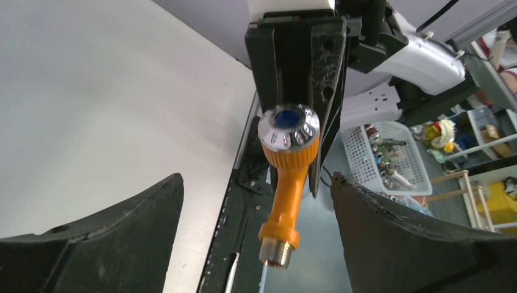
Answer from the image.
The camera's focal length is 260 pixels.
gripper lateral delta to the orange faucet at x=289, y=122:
right by 20 mm
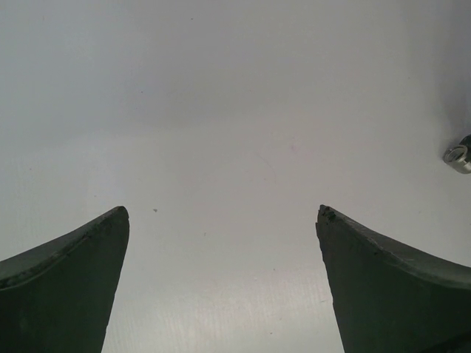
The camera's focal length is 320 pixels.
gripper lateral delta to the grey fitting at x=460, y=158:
right by 260 mm
